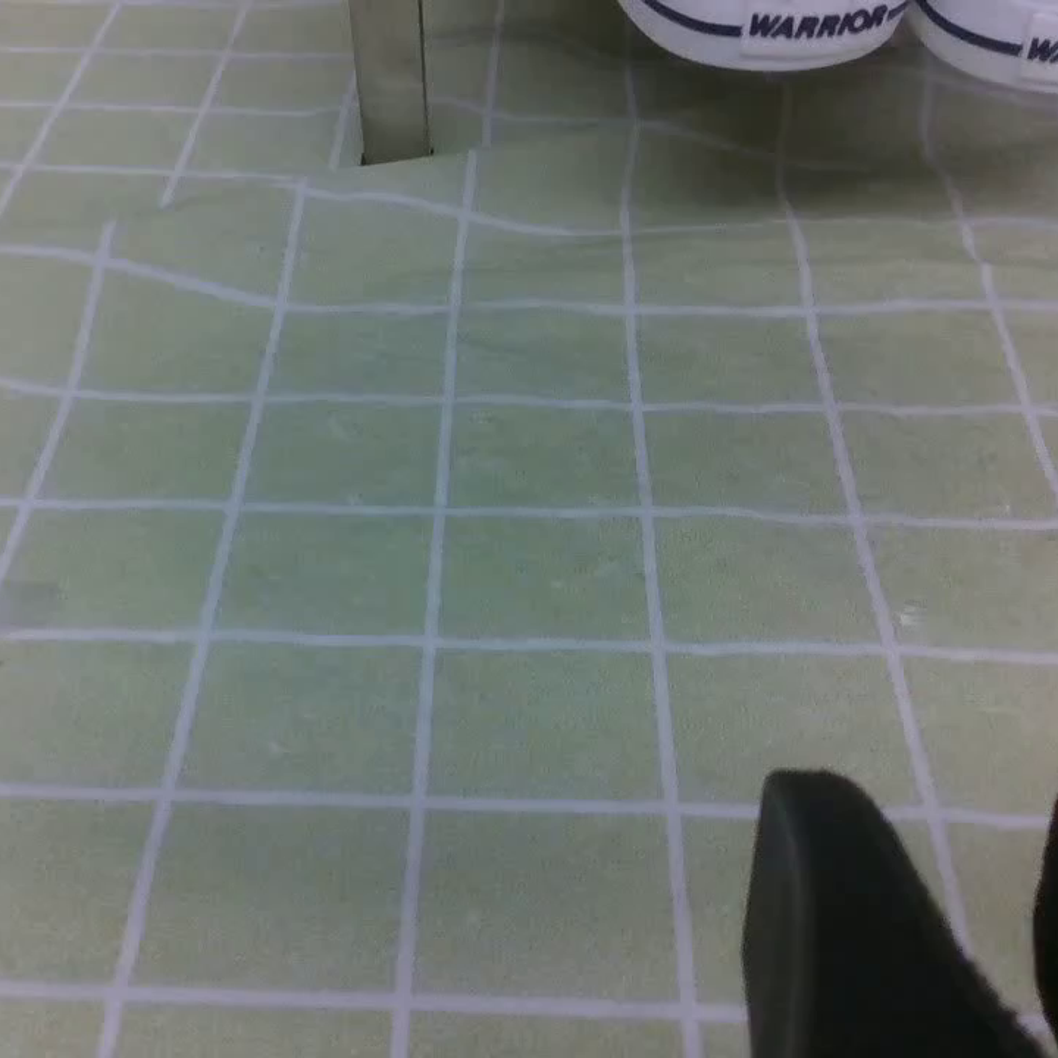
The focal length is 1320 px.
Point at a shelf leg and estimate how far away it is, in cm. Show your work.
Position in the image: (390, 81)
Opposite edges: (355, 83), (428, 78)
Apparent size = sqrt((428 - 355)^2 + (83 - 78)^2) = 73 px
Real size ≈ 2.1 cm
Depth = focal length * real size / apparent size = 1320 * 2.1 / 73 = 38.0 cm
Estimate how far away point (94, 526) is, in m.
0.304
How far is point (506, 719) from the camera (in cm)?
26.5
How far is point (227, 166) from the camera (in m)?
0.418
